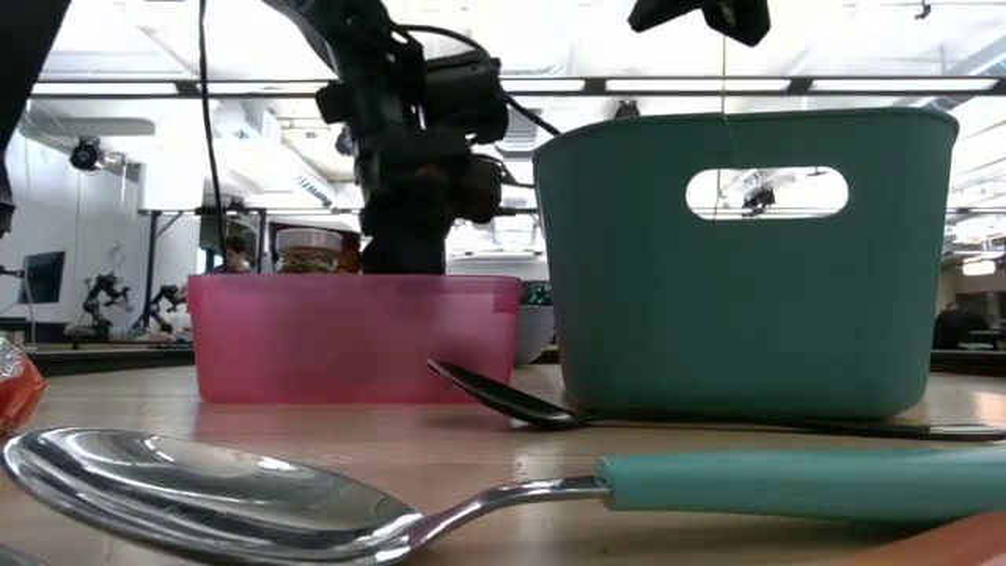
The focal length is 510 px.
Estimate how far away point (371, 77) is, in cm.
41.1
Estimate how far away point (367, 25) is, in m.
0.400
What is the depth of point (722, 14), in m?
0.477
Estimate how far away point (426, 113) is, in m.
0.423
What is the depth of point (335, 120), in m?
0.444
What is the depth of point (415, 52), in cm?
40.6
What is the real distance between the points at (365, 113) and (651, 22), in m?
0.239
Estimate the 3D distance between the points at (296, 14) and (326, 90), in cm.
6.2
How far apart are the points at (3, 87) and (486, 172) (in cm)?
37.3
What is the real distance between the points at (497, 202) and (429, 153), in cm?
11.0
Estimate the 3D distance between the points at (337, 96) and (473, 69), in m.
0.114
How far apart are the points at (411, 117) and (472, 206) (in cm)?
8.6
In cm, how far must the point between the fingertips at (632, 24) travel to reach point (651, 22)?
1.5
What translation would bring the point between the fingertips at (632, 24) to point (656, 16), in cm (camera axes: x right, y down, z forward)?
1.7, -0.2, -0.8
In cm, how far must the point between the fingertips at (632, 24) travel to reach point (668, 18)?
2.8
